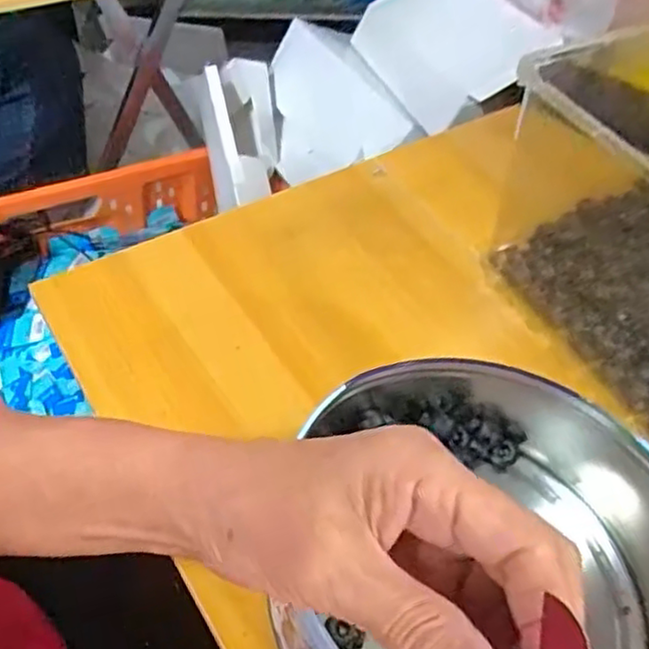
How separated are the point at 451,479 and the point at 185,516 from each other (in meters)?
0.089

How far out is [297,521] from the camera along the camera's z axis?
0.204 metres

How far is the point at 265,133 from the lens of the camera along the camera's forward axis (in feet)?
2.950

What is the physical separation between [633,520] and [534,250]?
0.203m

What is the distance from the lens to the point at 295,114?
0.885 m

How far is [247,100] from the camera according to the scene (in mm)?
883

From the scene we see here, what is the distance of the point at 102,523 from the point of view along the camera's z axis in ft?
0.816

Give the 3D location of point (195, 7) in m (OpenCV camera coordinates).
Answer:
(-0.297, -0.691, 1.477)

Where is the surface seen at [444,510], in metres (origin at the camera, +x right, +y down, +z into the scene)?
(0.034, 0.056, 0.207)

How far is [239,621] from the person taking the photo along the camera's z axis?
333 millimetres

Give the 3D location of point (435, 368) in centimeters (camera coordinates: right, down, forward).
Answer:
(5.3, 2.4, 36.2)

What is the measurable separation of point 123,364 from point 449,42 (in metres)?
0.579

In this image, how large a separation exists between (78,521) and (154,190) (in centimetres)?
74.8

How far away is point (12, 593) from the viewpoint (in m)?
0.400

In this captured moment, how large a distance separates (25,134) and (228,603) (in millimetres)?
800

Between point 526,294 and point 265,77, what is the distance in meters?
0.528

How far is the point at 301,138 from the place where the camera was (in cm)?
88.6

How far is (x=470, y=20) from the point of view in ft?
2.585
